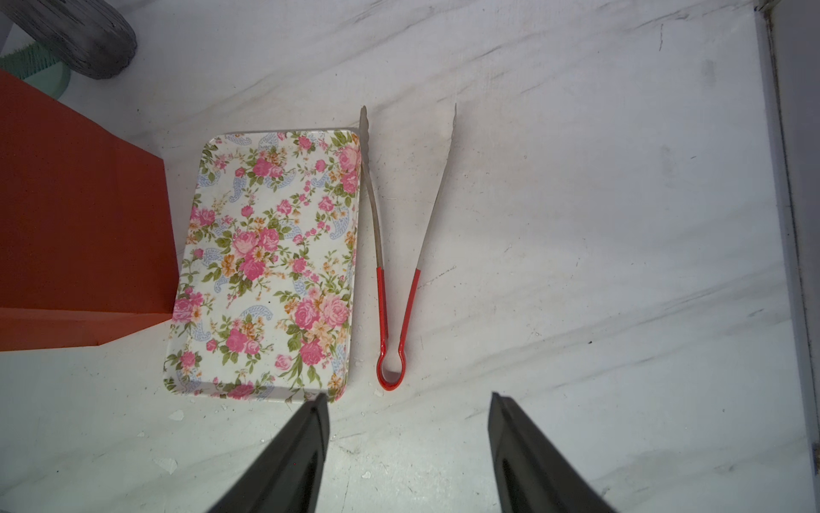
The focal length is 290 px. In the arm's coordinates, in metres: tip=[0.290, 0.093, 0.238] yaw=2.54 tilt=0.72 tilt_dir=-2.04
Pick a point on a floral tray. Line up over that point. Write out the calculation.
Floral tray: pixel (263, 308)
Spot straight below the gripper: (430, 356)
Gap right in the image ≈ -0.195 m
Gap up in the image ≈ 0.046 m
Image right, in the arm's axes = (cos(yaw), sin(yaw)) = (cos(2.54), sin(2.54)) = (-0.824, 0.566)
Image up, in the arm's axes = (-sin(yaw), cos(yaw)) = (-0.566, -0.824)
Move = gap right × image right + gap up × image up = -0.195 × (-0.824, 0.566) + 0.046 × (-0.566, -0.824) = (0.135, -0.148) m
Target = tip + move = (0.290, 0.093) + (0.135, -0.148) = (0.425, -0.055) m
Distance to move = √(0.135² + (-0.148)²) = 0.200 m
Lined up before the move (within 0.02 m)? 0.200 ≥ 0.02, so no
